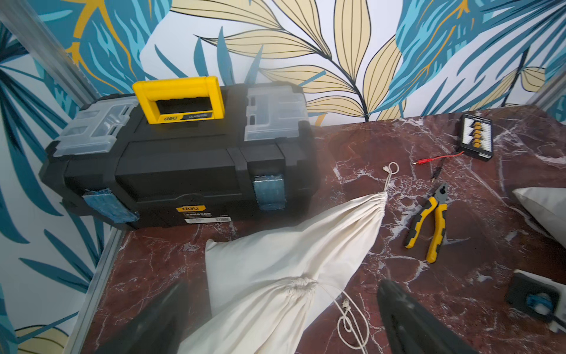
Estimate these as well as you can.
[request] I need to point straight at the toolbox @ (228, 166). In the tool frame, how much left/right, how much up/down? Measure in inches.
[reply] Left: 2.9 inches; down: 1.0 inches
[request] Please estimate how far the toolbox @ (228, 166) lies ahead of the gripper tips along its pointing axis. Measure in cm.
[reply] ~18.9 centimetres
